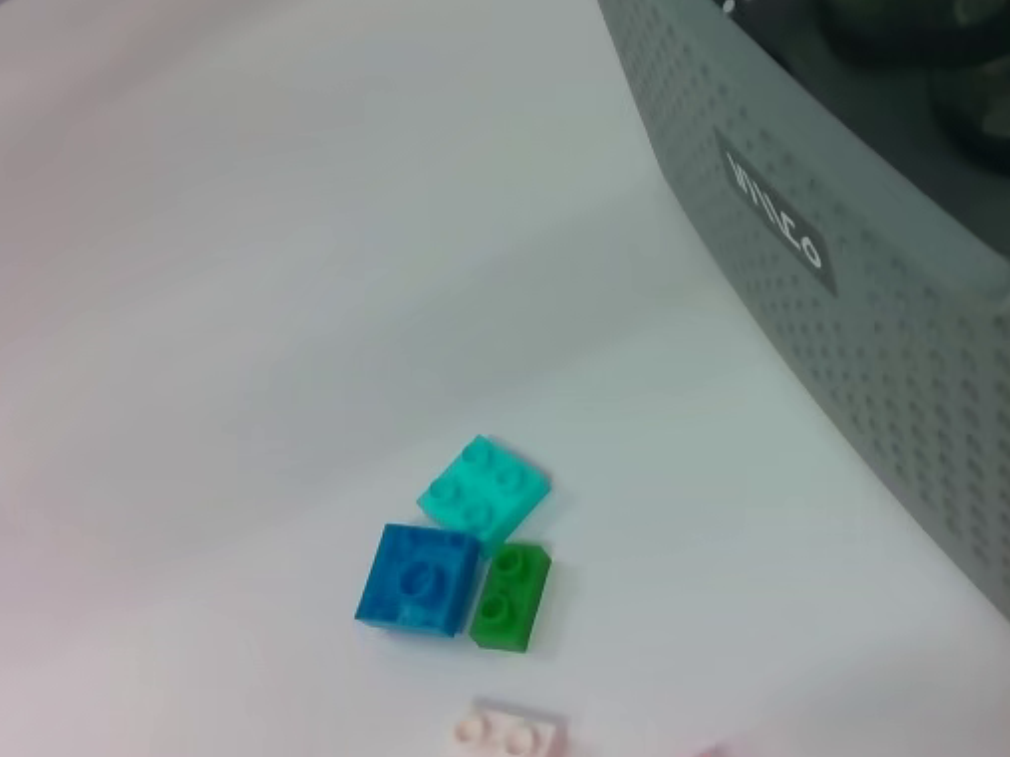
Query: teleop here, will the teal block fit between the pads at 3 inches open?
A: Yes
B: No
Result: A: Yes
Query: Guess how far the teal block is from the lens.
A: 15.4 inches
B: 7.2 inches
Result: A: 15.4 inches
